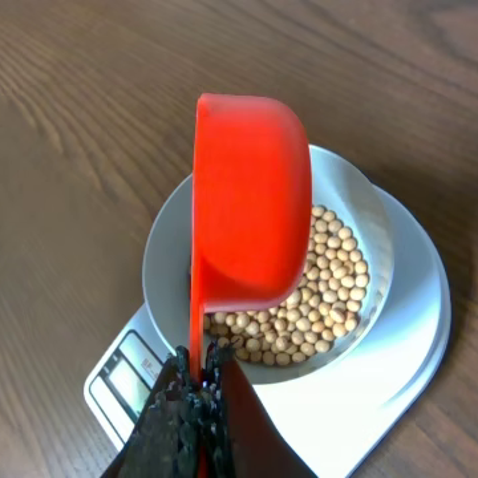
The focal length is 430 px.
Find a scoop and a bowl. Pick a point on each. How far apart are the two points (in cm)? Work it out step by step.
Scoop: at (252, 157), depth ≈ 9.6 cm
Bowl: at (344, 190), depth ≈ 20.1 cm
Gap across the image ≈ 5.9 cm
Depth gap = 20.1 − 9.6 = 10.5 cm
Distance = √(gap across the image² + depth gap²) = √(5.9² + 10.5²) = 12.0 cm
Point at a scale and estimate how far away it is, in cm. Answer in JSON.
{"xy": [335, 409], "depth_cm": 20.6}
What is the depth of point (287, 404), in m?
0.22
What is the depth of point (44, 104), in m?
0.46
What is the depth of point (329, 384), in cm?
20.7
